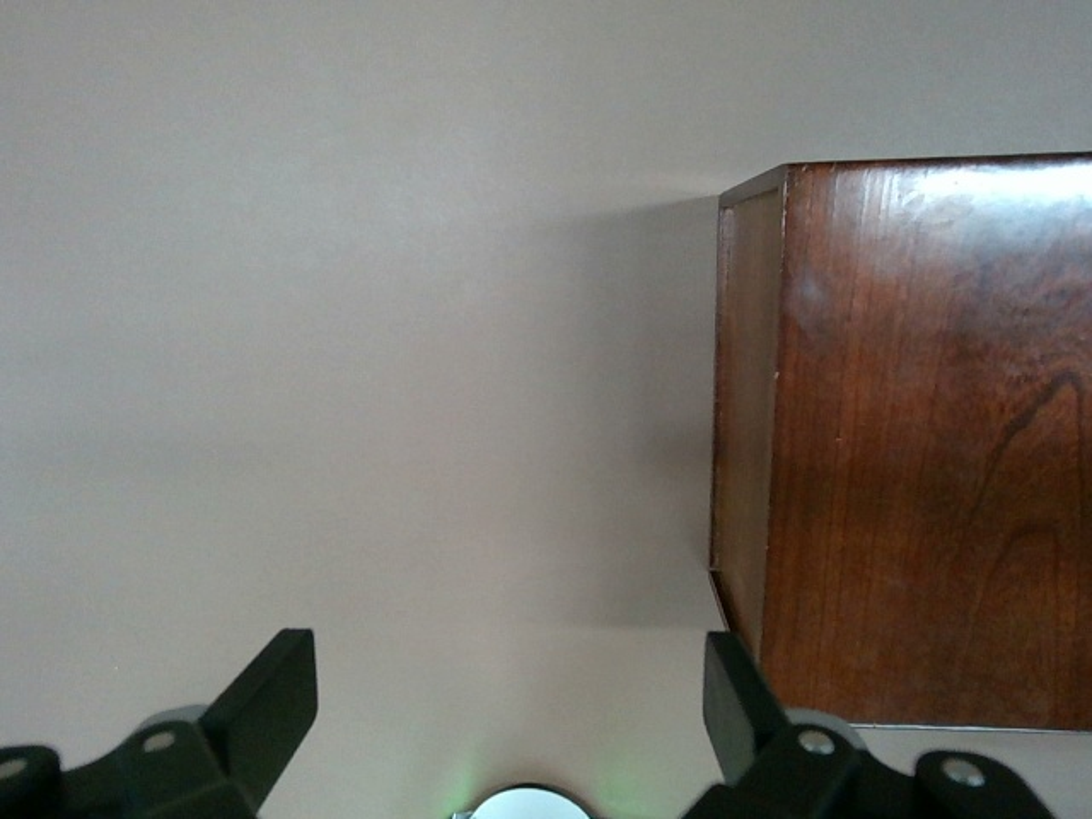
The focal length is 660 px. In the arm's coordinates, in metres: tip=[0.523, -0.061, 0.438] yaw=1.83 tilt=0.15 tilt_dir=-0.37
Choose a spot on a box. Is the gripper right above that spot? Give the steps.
Box: pixel (922, 425)
Spot straight below the gripper: (581, 384)
Error right in the picture ≈ 0.202 m
Error up in the picture ≈ 0.009 m, ignoring height (the point only appears below the landing spot because of the viewpoint)
Picture right, in the arm's axes = (cos(yaw), sin(yaw)) = (cos(1.83), sin(1.83)) = (-0.256, 0.967)
Picture up, in the arm's axes = (-sin(yaw), cos(yaw)) = (-0.967, -0.256)
Move = error right * picture right + error up * picture up = 0.202 * (-0.256, 0.967) + 0.009 * (-0.967, -0.256) = (-0.060, 0.193) m
Goal = tip + move = (0.523, -0.061) + (-0.060, 0.193) = (0.463, 0.132) m
Distance to move = sqrt((-0.060)^2 + 0.193^2) = 0.202 m
Lined up (within 0.02 m)? 0.202 >= 0.02, so no
